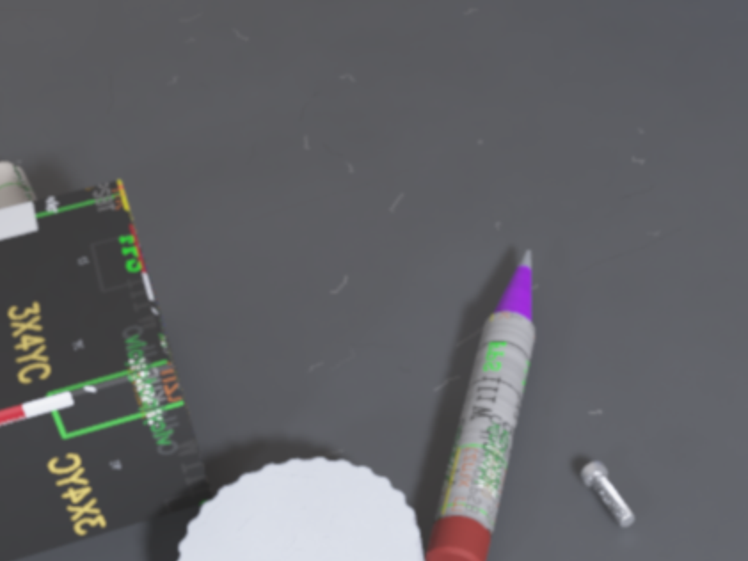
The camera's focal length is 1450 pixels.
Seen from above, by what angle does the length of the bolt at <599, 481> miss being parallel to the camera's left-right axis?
~68 deg
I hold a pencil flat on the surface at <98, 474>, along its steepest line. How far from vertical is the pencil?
~0 deg
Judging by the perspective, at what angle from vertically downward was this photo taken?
~49 deg
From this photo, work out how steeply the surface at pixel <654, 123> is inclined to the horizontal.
~0 deg
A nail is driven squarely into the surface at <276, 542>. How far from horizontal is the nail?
~90 deg
